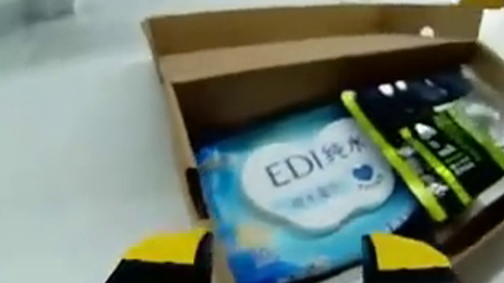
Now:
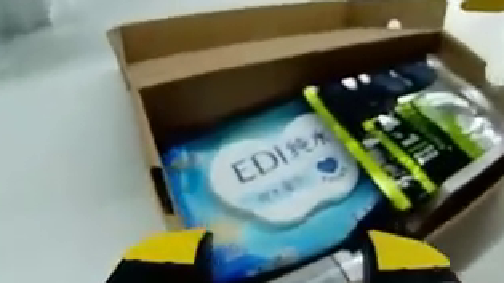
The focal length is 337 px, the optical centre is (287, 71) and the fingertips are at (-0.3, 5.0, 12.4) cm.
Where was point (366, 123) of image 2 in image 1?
[403, 131]
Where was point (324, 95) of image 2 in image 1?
[361, 100]
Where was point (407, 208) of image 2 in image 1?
[442, 219]
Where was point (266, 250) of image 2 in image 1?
[299, 257]
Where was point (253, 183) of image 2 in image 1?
[287, 187]
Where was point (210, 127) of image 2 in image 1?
[241, 127]
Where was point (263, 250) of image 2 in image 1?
[295, 257]
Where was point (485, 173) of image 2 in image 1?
out of view
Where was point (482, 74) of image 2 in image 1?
out of view
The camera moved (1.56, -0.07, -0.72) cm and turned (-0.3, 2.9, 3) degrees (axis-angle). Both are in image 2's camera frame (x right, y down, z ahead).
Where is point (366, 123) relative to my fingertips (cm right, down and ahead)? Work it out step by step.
Match in image 1: (403, 131)
Lens distortion: too large to triangulate
Estimated depth ≈ 23.9 cm
Right of the camera ≈ 5.8 cm
Down from the camera ≈ 3.8 cm
From the fingertips = (right, down, depth) − fingertips = (5.8, 3.8, 23.9) − (-0.3, 5.0, 12.4) = (6.1, -1.2, 11.5) cm
Between the fingers? no
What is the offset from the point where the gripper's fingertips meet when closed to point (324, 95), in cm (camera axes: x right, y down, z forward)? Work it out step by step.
Match in image 1: (361, 100)
Lens distortion: too large to triangulate
Estimated depth ≈ 25.9 cm
Right of the camera = (x − centre x) × depth / focal length = (324 − 287) × 25.9 / 337 = 2.8 cm
Down from the camera = (y − centre y) × depth / focal length = (95 − 71) × 25.9 / 337 = 1.8 cm
From the fingertips = (right, down, depth) − fingertips = (2.8, 1.8, 25.9) − (-0.3, 5.0, 12.4) = (3.1, -3.2, 13.5) cm
Between the fingers? no
